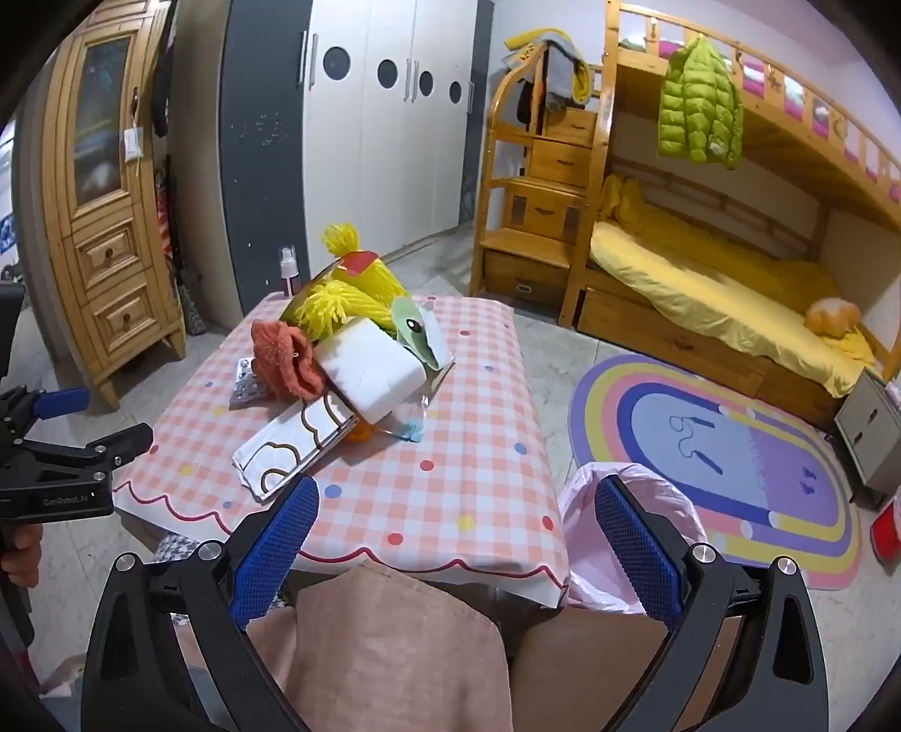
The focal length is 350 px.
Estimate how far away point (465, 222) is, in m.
2.635
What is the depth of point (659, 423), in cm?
100.0
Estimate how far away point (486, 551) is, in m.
0.247
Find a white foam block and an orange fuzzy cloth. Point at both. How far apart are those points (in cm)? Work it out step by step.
White foam block: at (364, 362), depth: about 30.8 cm
Orange fuzzy cloth: at (282, 352), depth: about 28.9 cm
Offset in the image plane: about 7.5 cm
Depth offset = 30.8 - 28.9 = 1.9 cm
Total distance = sqrt(offset in the image plane^2 + depth offset^2) = sqrt(7.5^2 + 1.9^2) = 7.7 cm
